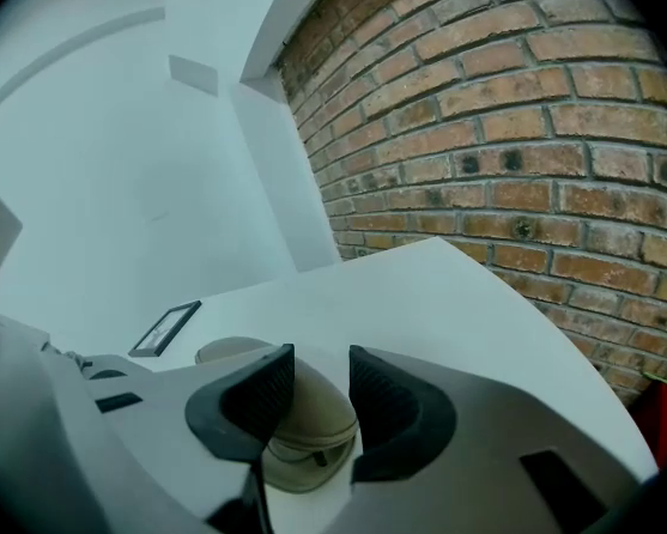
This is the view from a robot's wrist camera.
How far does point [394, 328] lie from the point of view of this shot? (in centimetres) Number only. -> 21.6
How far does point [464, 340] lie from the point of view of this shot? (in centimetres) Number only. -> 16.7
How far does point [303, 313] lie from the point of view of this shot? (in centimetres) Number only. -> 29.7
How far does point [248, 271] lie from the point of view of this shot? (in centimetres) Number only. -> 69.5
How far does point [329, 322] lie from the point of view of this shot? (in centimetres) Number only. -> 26.1
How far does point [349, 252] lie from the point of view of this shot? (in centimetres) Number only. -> 69.9
